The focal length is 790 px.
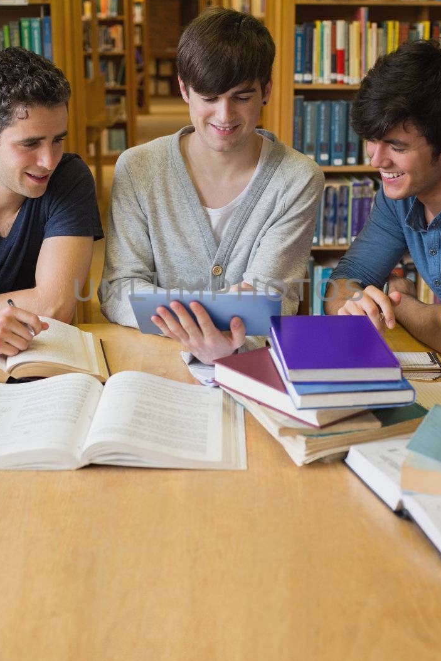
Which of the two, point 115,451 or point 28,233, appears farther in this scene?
point 28,233

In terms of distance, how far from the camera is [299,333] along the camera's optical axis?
1.14 metres

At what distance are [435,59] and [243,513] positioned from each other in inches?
40.3

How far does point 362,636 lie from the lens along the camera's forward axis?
0.75 meters

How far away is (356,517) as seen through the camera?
0.93m

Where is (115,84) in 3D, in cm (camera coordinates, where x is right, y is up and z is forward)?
(-99, 232, 729)

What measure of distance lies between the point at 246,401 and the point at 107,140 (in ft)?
22.9

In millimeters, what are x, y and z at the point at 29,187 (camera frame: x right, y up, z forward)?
(-399, 300, 1626)

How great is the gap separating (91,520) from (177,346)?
1.95ft

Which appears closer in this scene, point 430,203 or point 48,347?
point 48,347

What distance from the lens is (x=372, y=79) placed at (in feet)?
5.03

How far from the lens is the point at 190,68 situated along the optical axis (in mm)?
1561

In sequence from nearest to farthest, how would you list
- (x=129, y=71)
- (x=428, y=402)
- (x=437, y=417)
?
(x=437, y=417) < (x=428, y=402) < (x=129, y=71)

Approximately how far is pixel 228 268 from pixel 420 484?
0.94m

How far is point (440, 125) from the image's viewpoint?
152cm

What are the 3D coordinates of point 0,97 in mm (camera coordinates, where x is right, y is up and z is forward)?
(-440, 467, 1548)

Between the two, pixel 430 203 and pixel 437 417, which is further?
pixel 430 203

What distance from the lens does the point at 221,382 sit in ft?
3.86

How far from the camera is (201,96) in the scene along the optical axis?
1584 millimetres

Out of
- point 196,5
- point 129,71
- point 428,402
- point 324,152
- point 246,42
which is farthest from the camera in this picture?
point 196,5

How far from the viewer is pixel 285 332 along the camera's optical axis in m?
1.15

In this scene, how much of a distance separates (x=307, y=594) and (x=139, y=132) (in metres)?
8.42

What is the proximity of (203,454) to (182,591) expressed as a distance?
263mm
